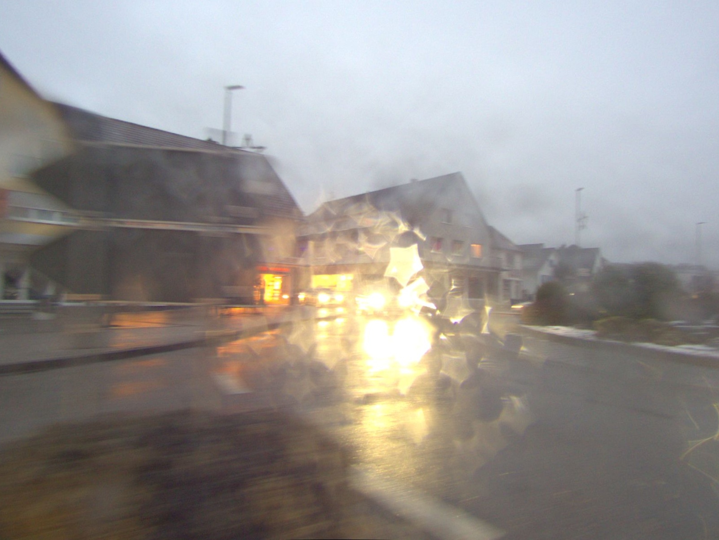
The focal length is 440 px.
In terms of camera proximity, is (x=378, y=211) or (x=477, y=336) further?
(x=378, y=211)

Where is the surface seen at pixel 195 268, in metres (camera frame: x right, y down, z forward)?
(-1.00, -0.01, 2.66)

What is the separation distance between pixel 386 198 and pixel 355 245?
5.79 meters

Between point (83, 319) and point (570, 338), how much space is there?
10.6m

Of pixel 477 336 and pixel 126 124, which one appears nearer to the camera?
pixel 126 124

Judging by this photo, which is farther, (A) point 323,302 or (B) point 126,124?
(A) point 323,302

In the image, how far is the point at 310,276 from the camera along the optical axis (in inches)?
2083

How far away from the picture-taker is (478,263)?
144 feet

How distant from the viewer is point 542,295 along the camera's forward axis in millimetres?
14832

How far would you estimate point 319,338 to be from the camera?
10.7 metres

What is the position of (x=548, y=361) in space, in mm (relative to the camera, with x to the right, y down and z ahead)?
(3437, 1601, 8196)

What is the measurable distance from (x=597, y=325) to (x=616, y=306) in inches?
50.0

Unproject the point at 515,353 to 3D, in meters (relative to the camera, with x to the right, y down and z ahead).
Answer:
(3.13, 1.61, 9.03)

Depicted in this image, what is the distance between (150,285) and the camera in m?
2.63

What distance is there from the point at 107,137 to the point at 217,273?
40.0 inches

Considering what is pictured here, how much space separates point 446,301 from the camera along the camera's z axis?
42.4 metres

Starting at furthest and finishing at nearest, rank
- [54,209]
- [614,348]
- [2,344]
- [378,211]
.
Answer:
[378,211]
[614,348]
[2,344]
[54,209]

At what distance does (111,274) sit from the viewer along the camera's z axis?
262 centimetres

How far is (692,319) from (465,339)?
6728 mm

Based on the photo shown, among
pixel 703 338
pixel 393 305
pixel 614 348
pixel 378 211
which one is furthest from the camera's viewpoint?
pixel 378 211

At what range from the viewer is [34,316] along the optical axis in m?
2.42

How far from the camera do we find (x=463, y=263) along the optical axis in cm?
4237

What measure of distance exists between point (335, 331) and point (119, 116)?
985 centimetres
